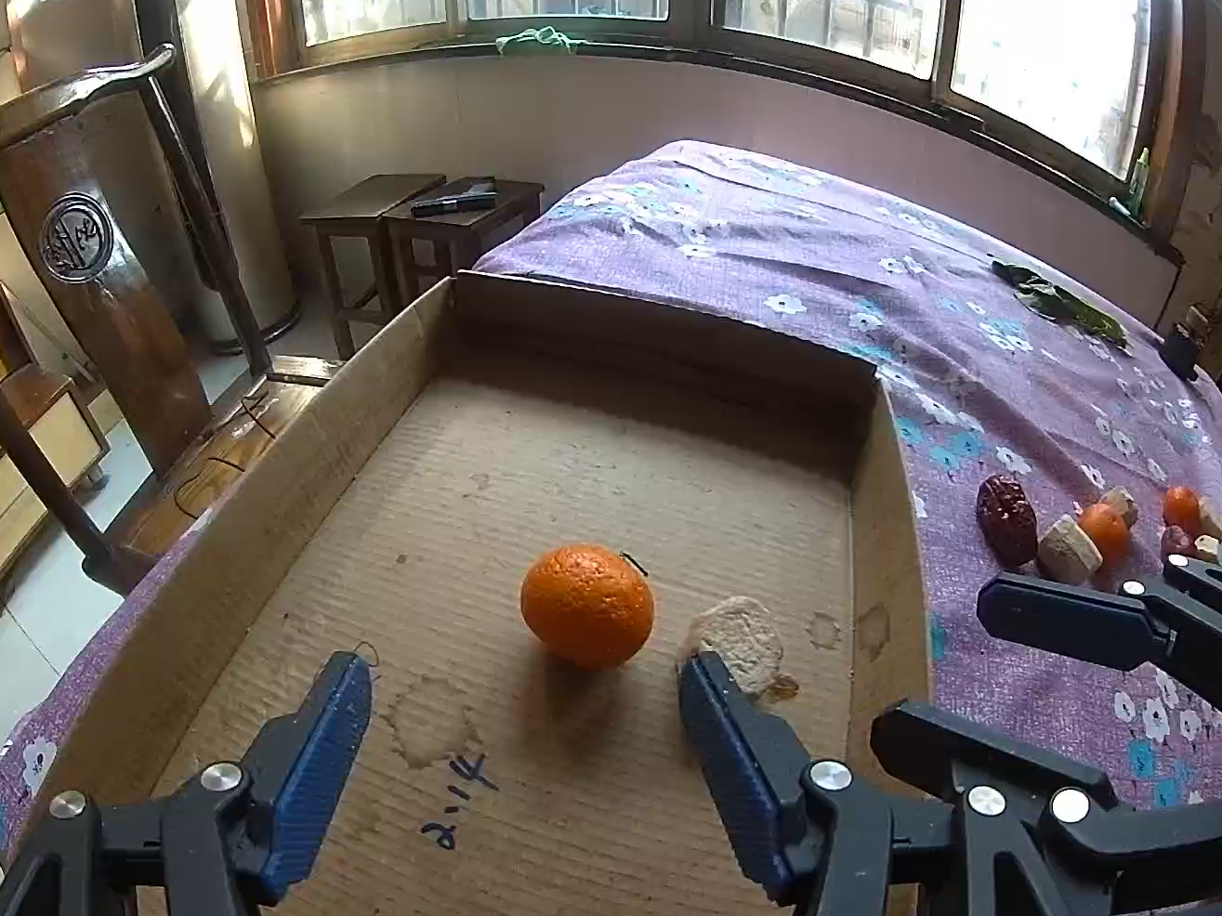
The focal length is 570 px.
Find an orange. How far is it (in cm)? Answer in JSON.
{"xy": [586, 603], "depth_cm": 14.4}
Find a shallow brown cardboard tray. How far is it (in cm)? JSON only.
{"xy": [515, 418], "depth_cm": 23.7}
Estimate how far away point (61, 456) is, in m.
1.131
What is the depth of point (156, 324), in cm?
54.6
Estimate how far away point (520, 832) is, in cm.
13.2
